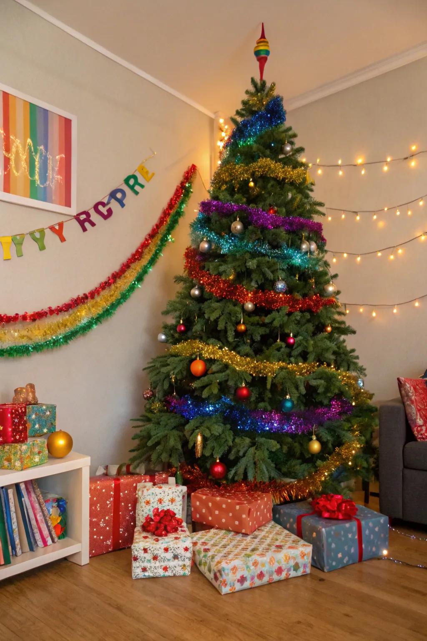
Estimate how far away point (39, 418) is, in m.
2.182
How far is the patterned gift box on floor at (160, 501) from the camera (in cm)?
213.5
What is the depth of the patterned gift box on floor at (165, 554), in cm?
189.7
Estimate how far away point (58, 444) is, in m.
2.072
